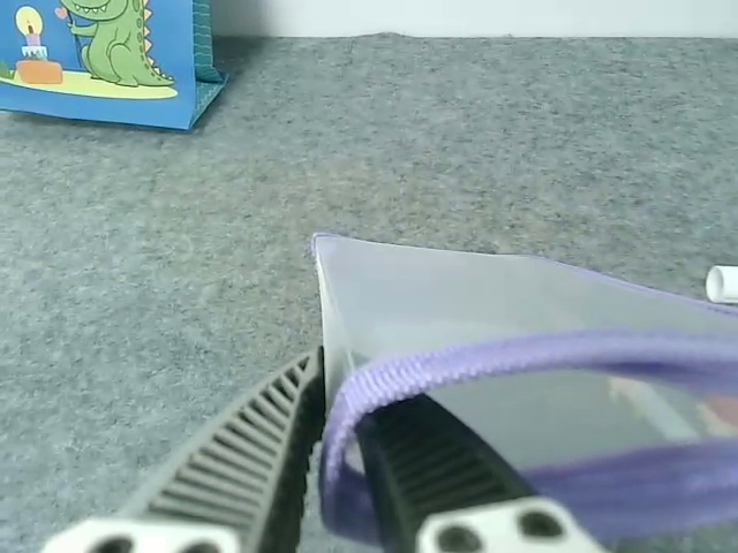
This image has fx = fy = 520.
which one is more distant the spot at pixel 5,500 or the spot at pixel 105,153
A: the spot at pixel 5,500 B: the spot at pixel 105,153
B
Which of the spot at pixel 144,198 and the spot at pixel 314,273 is the camera farther from?
A: the spot at pixel 144,198 B: the spot at pixel 314,273
A
The spot at pixel 23,21 — depth?
A: 396 mm B: 774 mm
A
what is distance between the spot at pixel 496,134 and the spot at pixel 314,273
A: 175 mm B: 83 mm C: 121 mm
A
distance camera the spot at pixel 496,134
A: 721 mm B: 380 mm
B
